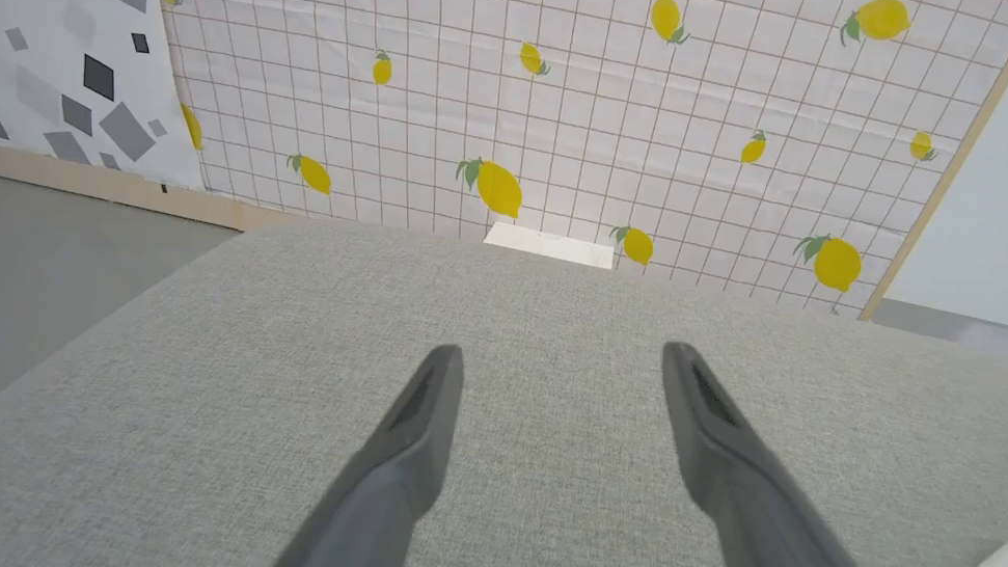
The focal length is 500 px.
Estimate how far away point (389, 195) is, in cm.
91.8
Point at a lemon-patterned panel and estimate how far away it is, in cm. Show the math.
Position in the image: (607, 93)
Opposite edges: (202, 143), (961, 143)
Size in the image = 961 - 202 = 759 px
Real size ≈ 126.7 cm
Depth = focal length × real size / size in the image = 500 × 126.7 / 759 = 83.5 cm
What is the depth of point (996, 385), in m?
0.335
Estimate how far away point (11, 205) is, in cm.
98.7
